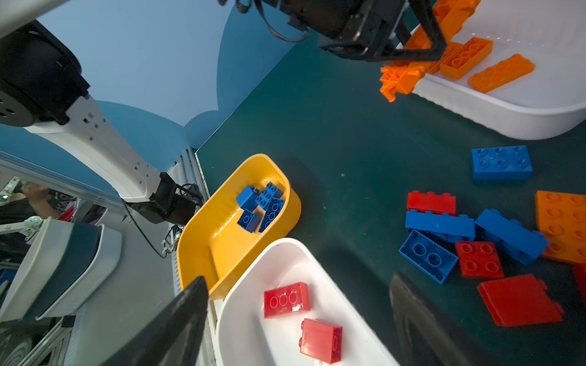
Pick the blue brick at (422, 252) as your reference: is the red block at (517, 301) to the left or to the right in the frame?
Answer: right
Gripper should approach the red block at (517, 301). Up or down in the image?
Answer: down
